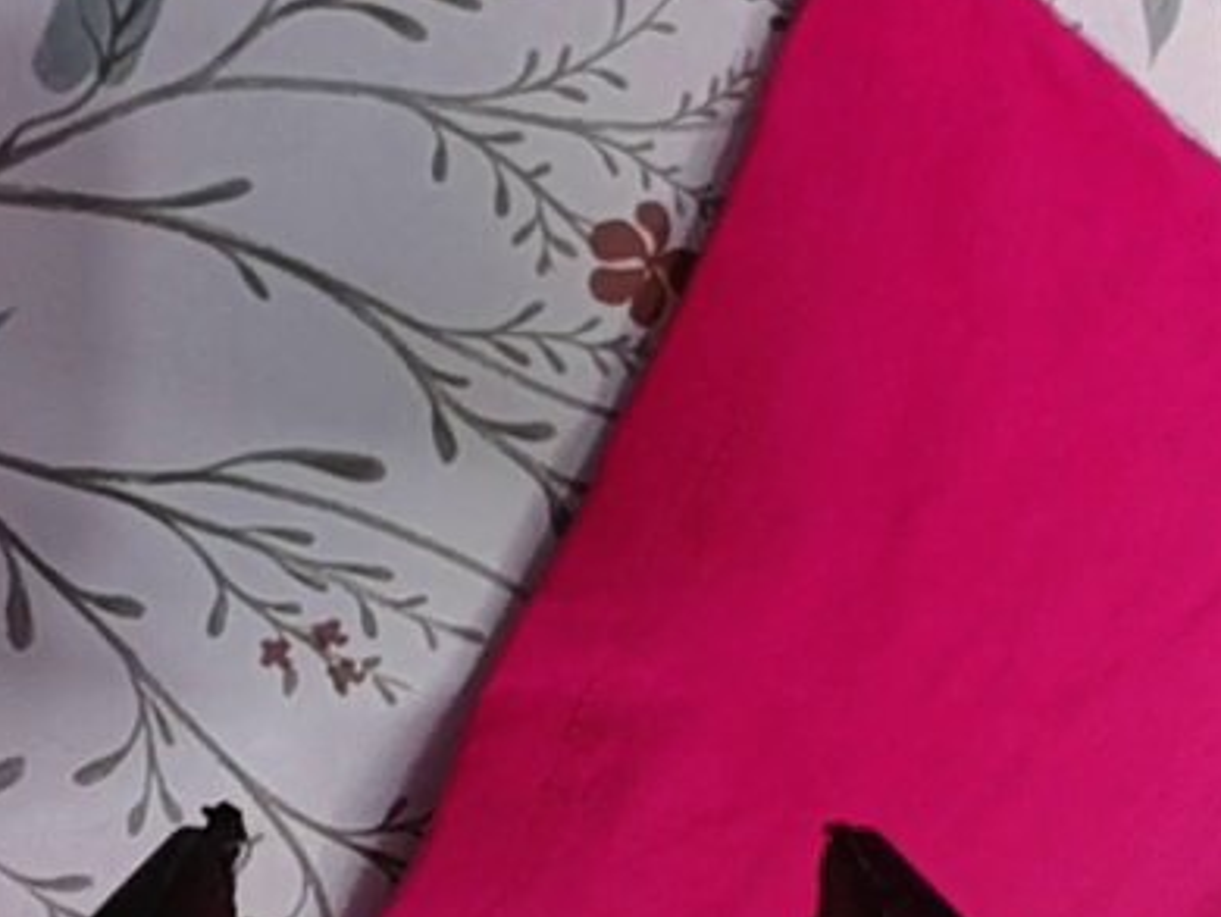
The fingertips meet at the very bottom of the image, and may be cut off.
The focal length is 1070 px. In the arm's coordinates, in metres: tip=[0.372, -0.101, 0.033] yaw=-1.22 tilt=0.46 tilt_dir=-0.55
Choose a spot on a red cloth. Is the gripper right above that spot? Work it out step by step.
Red cloth: at (1028, 536)
Where the gripper would land: (426, 725)
Offset right in the image ~ 0.096 m
Offset up in the image ~ 0.010 m
Image right, in the arm's axes = (cos(yaw), sin(yaw)) = (cos(-1.22), sin(-1.22)) = (0.344, -0.939)
Image up, in the arm's axes = (-sin(yaw), cos(yaw)) = (0.939, 0.344)
Move = offset right * image right + offset up * image up = 0.096 * (0.344, -0.939) + 0.010 * (0.939, 0.344) = (0.042, -0.087) m
Target = tip + move = (0.372, -0.101) + (0.042, -0.087) = (0.414, -0.188) m
Length of the move = sqrt(0.042**2 + (-0.087)**2) = 0.097 m
Lined up (within 0.02 m)? 0.097 >= 0.02, so no
